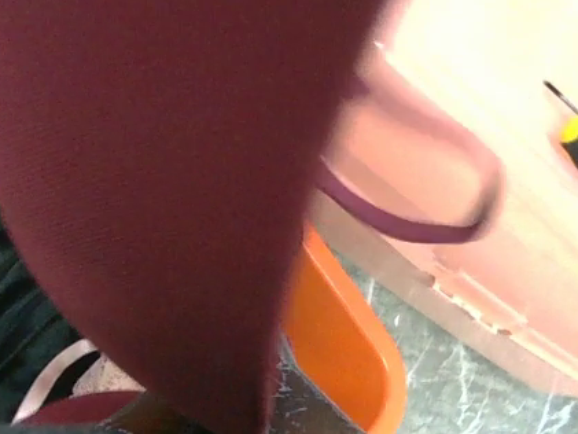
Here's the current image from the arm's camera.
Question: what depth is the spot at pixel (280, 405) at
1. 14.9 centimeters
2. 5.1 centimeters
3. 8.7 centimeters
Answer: 3

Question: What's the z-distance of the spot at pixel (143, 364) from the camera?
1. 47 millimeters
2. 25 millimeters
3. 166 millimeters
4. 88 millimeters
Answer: 4

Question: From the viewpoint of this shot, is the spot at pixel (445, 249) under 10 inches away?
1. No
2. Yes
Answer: 1

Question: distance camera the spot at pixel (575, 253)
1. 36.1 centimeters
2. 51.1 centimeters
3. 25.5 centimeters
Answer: 1

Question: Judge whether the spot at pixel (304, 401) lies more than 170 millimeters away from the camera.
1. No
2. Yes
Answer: 1

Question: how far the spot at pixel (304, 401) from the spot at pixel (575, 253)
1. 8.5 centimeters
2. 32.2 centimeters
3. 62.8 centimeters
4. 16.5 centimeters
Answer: 2

